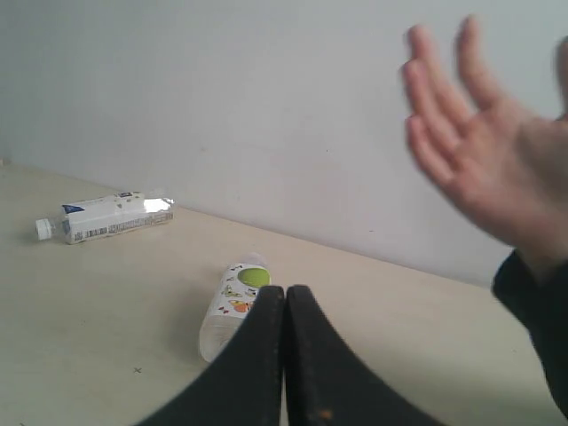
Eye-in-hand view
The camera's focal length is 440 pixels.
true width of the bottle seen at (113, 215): 6.1 centimeters.
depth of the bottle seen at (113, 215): 69.4 centimeters.
